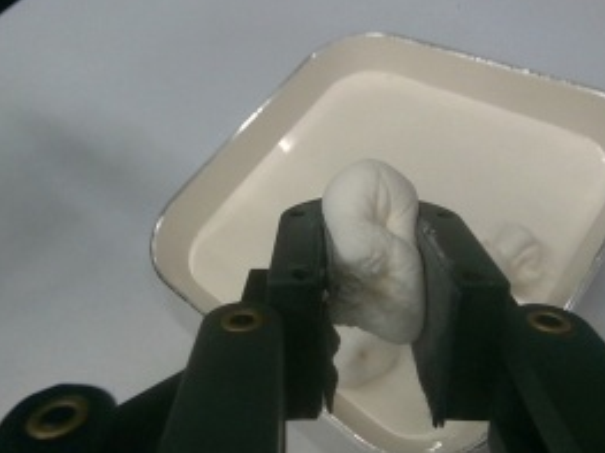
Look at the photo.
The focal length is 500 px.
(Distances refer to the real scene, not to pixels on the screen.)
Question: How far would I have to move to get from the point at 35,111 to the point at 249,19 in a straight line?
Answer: Just about 5.8 in.

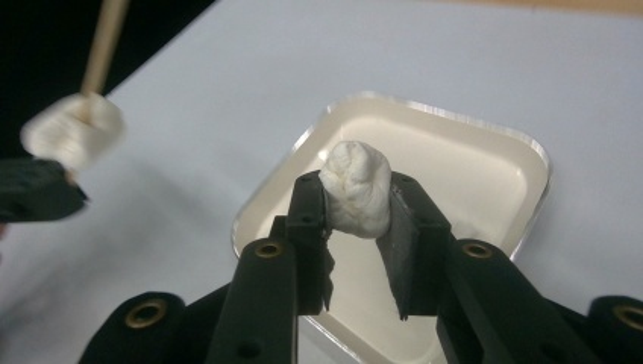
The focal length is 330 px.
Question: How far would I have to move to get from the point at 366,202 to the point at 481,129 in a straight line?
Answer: Just about 5.4 in.

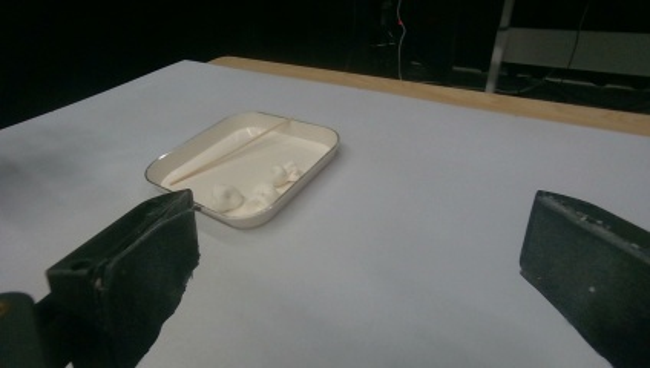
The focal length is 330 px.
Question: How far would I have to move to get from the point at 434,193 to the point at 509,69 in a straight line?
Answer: Just about 76.2 in.

